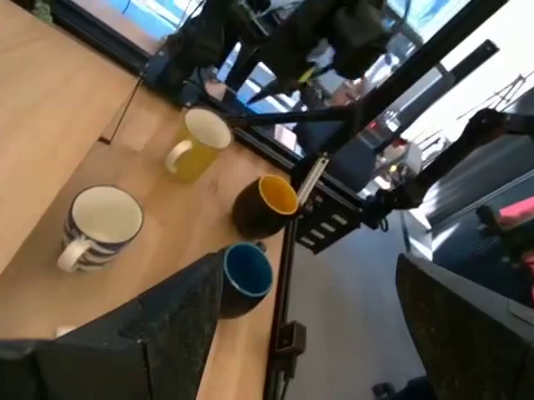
(1) Camera's-eye view: which sideways move, right or left, would carry the gripper clear of the handle at pixel (79,245)?
Solution: right
(2) Suppose the blue-patterned mug at pixel (105,218) gets flicked horizontally so it leaves the picture as soon as possible. Does it go left or right?
Solution: left
(3) To set a cup down right next to the handle at pixel (79,245), which side of the image should it go on, right or left?
Solution: left
